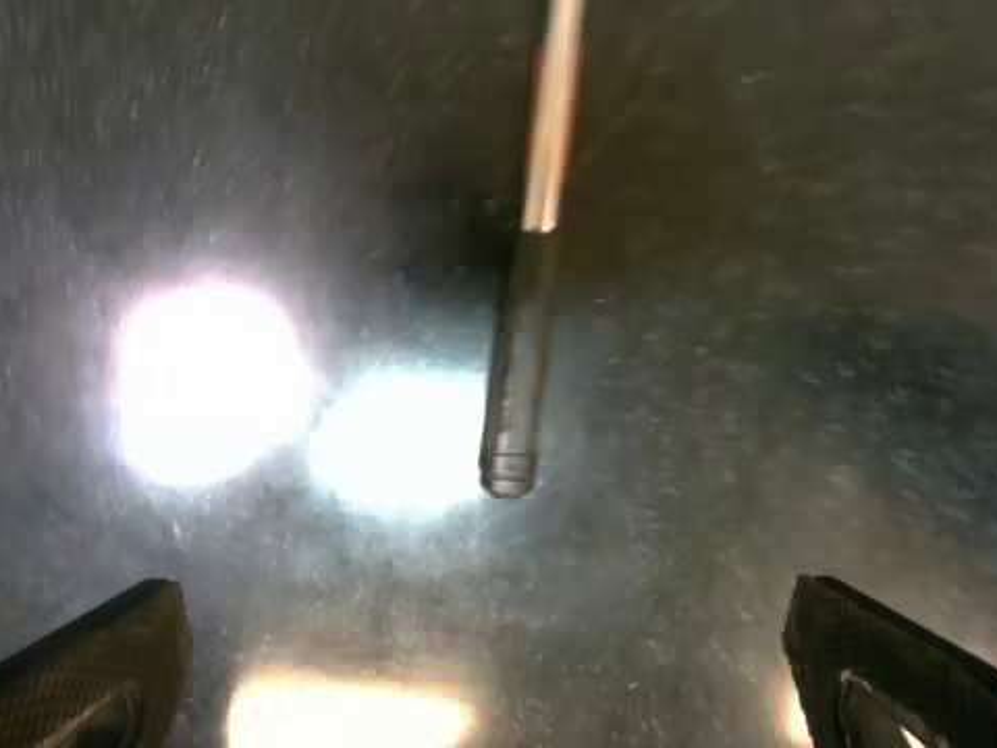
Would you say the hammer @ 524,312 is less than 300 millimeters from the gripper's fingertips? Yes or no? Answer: Yes
